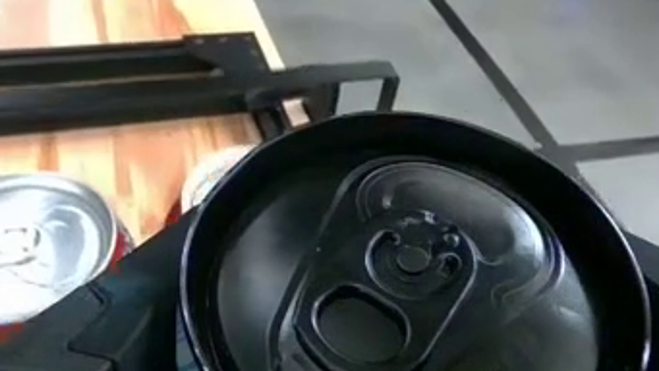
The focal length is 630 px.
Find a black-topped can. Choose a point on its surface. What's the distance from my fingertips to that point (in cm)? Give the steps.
Where the fingertips would meet: pixel (404, 240), depth ≈ 10.9 cm
Black-topped can: pixel (414, 321), depth ≈ 7.4 cm
Forward = object depth - fingertip depth = 7.4 - 10.9 = -3.5 cm
Right of the fingertips ≈ -0.2 cm
Down from the fingertips ≈ 0.4 cm
Distance = √(forward² + right² + down²) = √((-3.5)² + (-0.2)² + 0.4²) = 3.5 cm
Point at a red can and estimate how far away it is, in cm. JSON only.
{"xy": [24, 234], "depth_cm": 18.1}
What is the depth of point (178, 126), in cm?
46.6
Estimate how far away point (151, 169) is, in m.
0.431
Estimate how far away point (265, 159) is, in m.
0.089
